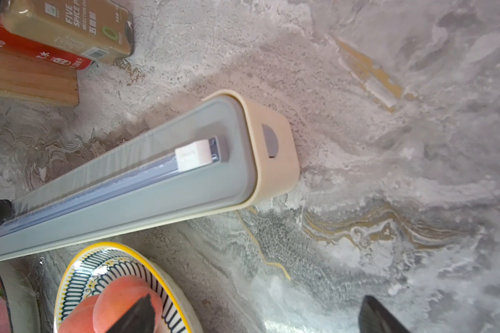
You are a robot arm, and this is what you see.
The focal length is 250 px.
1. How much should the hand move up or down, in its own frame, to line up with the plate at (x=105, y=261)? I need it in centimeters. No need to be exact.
9cm down
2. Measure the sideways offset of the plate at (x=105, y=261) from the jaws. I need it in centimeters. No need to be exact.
14cm to the left
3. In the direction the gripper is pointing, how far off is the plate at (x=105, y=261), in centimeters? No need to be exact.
about 11cm
